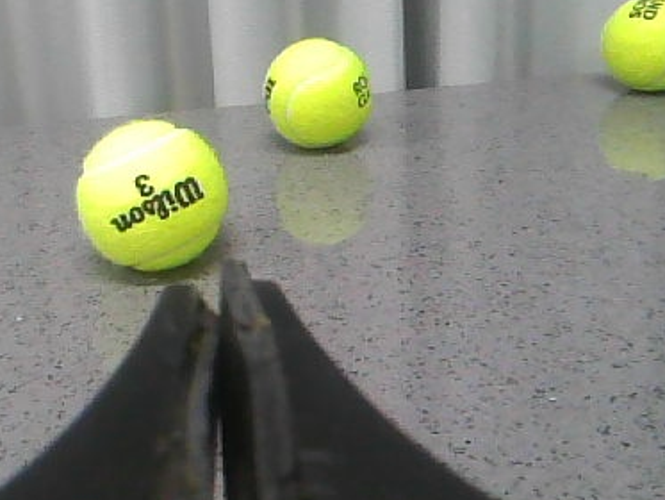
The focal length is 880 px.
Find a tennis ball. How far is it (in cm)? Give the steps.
Position in the image: (152, 193)
Opposite edges: (77, 195), (227, 195)
Size in pixels = 227 - 77 = 150 px
Actual size: about 6.4 cm
Depth = focal length * actual size / size in pixels = 880 * 6.4 / 150 = 37.5 cm
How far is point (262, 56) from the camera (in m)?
0.651
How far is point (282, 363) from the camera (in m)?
0.088
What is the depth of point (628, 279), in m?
0.354
